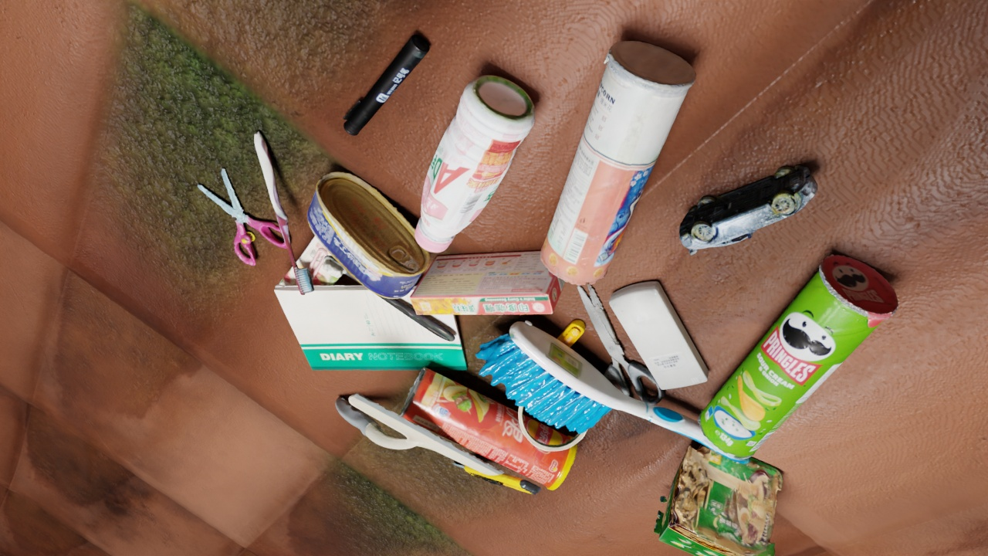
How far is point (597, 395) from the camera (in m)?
0.764
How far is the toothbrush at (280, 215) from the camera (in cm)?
78.9
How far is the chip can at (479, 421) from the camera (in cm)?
88.2
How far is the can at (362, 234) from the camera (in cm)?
75.2
